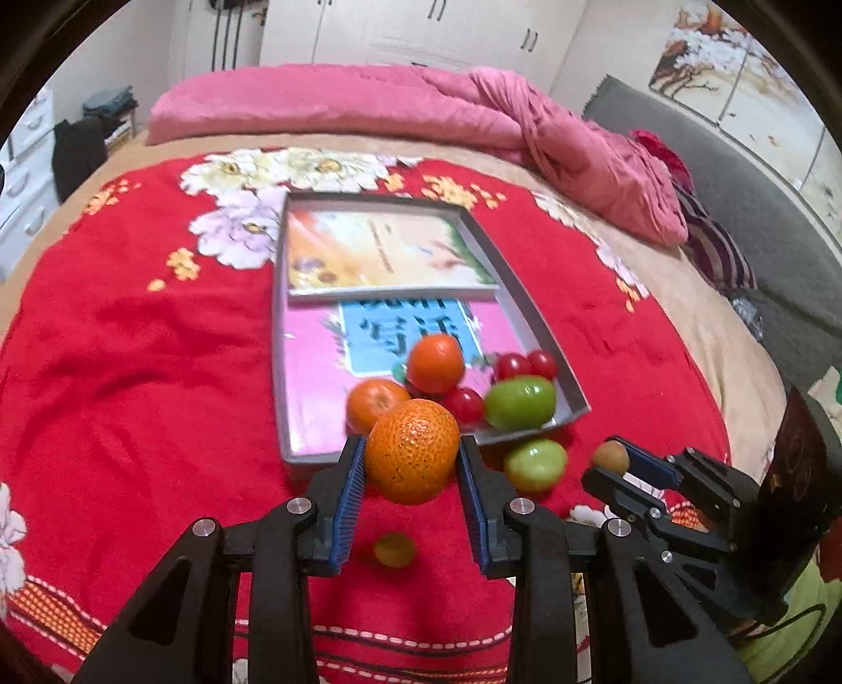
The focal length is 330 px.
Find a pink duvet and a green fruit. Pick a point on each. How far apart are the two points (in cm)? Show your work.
Pink duvet: at (489, 110), depth ≈ 63.6 cm
Green fruit: at (521, 402), depth ≈ 20.7 cm
Offset across the image ≈ 68.2 cm
Depth offset = 63.6 - 20.7 = 42.9 cm
Straight-line distance = sqrt(offset across the image^2 + depth offset^2) = sqrt(68.2^2 + 42.9^2) = 80.6 cm
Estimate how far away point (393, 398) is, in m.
0.190
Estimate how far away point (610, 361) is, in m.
0.328
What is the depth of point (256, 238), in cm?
28.9
